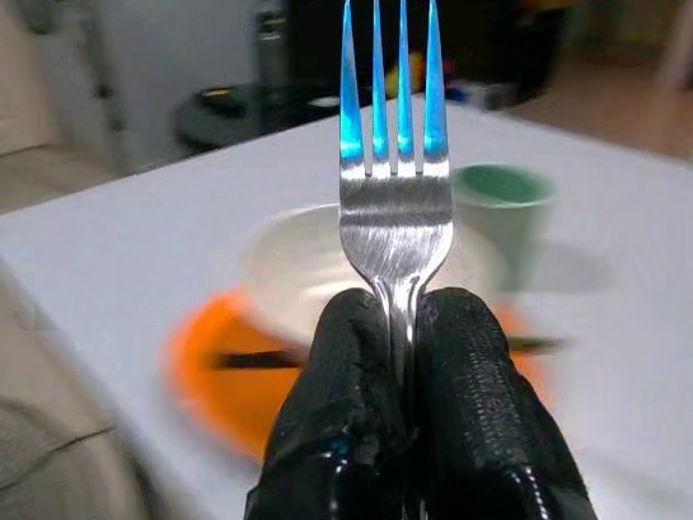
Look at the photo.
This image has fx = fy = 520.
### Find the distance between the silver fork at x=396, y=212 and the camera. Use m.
The silver fork at x=396, y=212 sits about 0.115 m away.

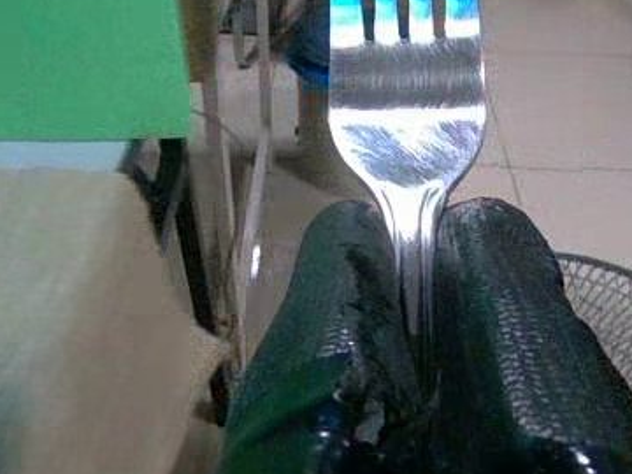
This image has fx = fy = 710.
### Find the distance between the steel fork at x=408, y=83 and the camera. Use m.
The steel fork at x=408, y=83 sits about 0.110 m away.

